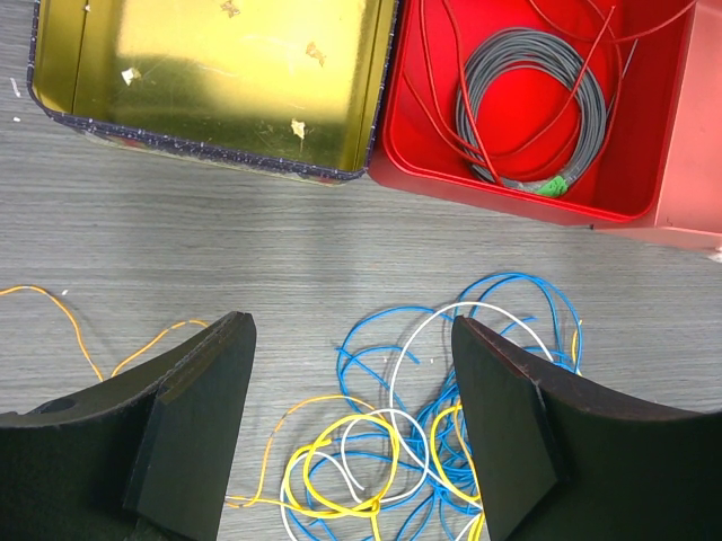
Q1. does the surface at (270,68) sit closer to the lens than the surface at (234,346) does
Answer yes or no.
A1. no

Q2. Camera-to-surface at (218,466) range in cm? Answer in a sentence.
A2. Measured from the camera, the surface at (218,466) is 11.2 centimetres away.

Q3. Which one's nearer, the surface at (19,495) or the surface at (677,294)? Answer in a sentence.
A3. Looking at the surface at (19,495) and the surface at (677,294), the camera sits closer to the surface at (19,495).

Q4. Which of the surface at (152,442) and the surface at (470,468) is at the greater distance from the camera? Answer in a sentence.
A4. Comparing the surface at (470,468) and the surface at (152,442), the more distant object is the surface at (470,468).

